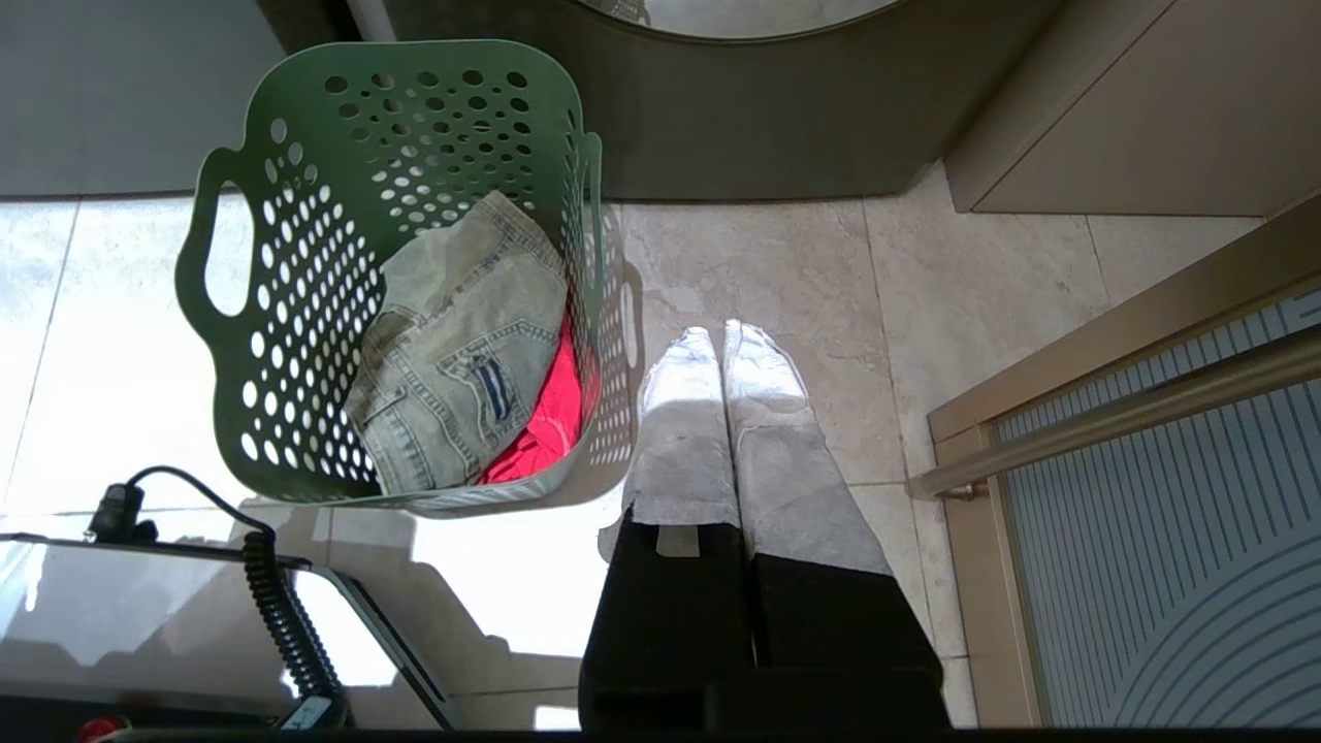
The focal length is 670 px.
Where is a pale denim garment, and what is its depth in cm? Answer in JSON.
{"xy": [460, 338], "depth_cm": 67.5}
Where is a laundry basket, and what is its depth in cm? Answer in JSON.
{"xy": [396, 127], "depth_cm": 67.7}
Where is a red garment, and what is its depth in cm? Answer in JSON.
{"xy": [548, 437], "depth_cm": 69.8}
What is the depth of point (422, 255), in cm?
76.9
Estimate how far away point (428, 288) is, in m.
0.721
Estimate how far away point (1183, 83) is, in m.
0.742
